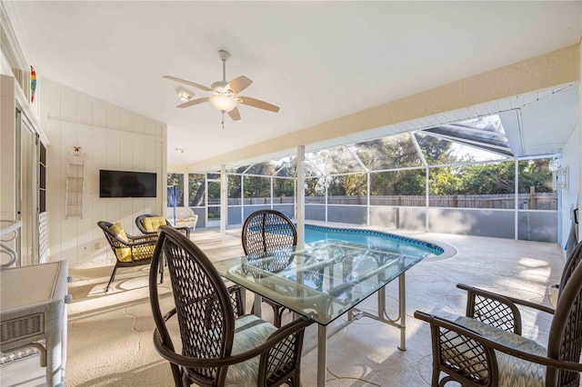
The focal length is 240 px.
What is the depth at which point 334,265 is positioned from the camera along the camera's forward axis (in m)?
2.01

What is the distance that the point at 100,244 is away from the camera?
439cm

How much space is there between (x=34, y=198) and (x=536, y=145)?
849 cm

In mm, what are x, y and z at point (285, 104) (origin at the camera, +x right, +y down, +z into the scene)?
(-77, -1357, 3734)

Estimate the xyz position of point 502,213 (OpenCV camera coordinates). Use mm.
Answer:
(5532, 512, 6383)

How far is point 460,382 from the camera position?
107cm

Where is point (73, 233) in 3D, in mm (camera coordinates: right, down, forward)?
(-3721, 676, 4168)

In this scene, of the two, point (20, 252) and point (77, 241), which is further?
point (77, 241)

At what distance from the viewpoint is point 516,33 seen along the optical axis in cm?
201

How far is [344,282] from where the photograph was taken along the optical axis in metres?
1.61

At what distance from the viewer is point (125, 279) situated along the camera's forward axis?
353 cm

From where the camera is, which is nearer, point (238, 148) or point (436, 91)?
point (436, 91)

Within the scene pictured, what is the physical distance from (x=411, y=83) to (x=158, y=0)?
2722 millimetres

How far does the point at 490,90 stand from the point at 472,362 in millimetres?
2638

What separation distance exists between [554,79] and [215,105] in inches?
127

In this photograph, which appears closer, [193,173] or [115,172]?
[115,172]

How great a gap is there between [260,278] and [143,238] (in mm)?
2605

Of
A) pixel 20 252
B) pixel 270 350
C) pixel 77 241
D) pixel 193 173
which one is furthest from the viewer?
pixel 193 173

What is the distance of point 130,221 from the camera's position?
4.73 m

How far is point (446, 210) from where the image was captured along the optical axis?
716 centimetres

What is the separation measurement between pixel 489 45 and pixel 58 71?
215 inches

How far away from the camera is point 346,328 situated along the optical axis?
7.14ft

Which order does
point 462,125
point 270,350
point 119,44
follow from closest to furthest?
point 270,350, point 119,44, point 462,125
